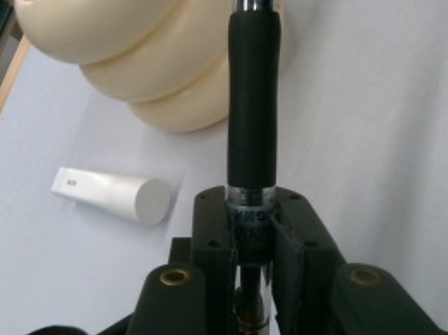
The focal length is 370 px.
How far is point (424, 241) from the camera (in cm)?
13.2
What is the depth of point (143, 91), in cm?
16.9
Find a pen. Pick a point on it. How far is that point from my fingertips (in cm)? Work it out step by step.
Where the fingertips would meet: pixel (239, 222), depth: about 11.4 cm
Pen: pixel (253, 102), depth: about 8.3 cm
Ahead = object depth - fingertip depth = 8.3 - 11.4 = -3.1 cm
Right of the fingertips: about 0.0 cm
Down from the fingertips: about -2.9 cm
Straight-line distance = sqrt(ahead^2 + right^2 + down^2) = sqrt((-3.1)^2 + 0.0^2 + (-2.9)^2) = 4.2 cm
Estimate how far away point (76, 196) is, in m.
0.226
